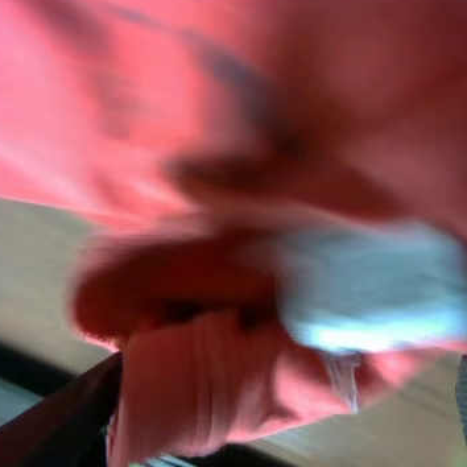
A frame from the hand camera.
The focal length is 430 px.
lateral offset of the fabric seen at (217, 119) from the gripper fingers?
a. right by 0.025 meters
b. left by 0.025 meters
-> b
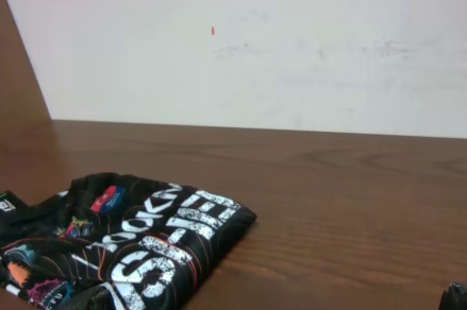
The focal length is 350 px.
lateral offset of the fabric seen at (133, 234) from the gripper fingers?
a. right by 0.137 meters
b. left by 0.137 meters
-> b
